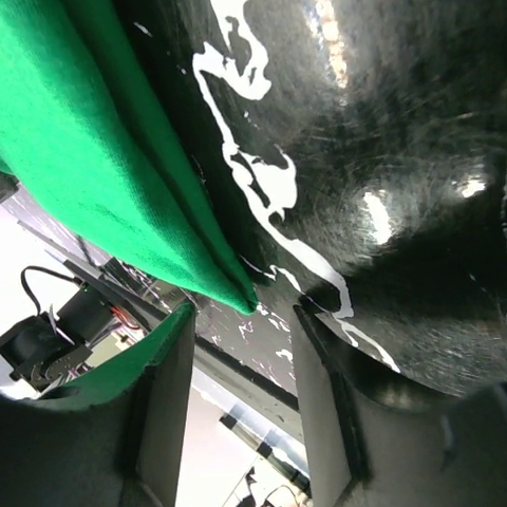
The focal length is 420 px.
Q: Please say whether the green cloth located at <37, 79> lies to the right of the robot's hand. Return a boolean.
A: false
